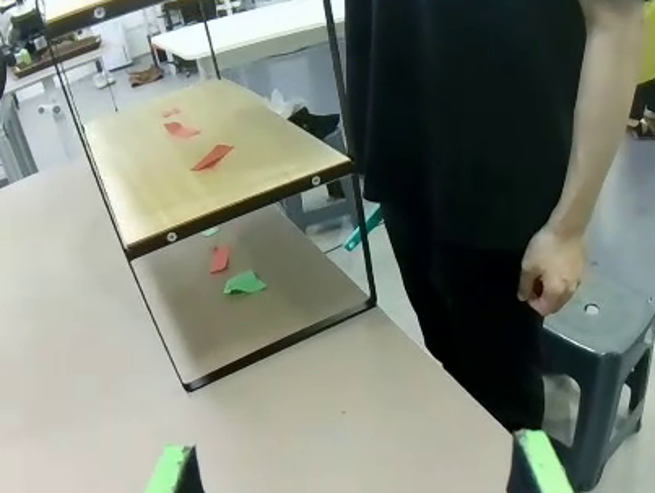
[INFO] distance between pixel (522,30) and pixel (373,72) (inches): 8.6
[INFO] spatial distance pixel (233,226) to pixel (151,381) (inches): 10.9
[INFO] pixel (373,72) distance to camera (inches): 28.7
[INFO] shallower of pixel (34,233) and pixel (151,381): pixel (151,381)
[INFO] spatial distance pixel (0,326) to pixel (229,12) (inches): 202.6
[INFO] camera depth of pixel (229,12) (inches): 205.7
